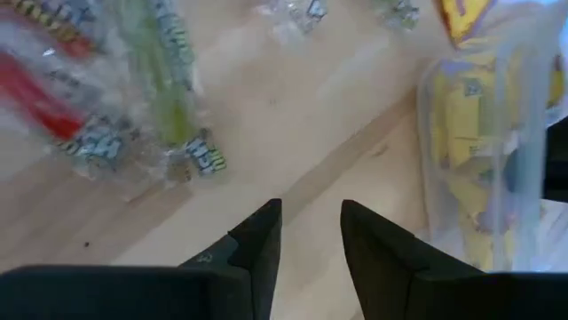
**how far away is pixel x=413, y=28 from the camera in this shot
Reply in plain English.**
Along the camera's viewing axis, pixel x=413, y=28 is 15.3 cm out.

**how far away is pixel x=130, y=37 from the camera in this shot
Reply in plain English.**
Along the camera's viewing axis, pixel x=130, y=37 is 9.3 cm out.

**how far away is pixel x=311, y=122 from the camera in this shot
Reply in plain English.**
Along the camera's viewing axis, pixel x=311, y=122 is 13.5 cm out.

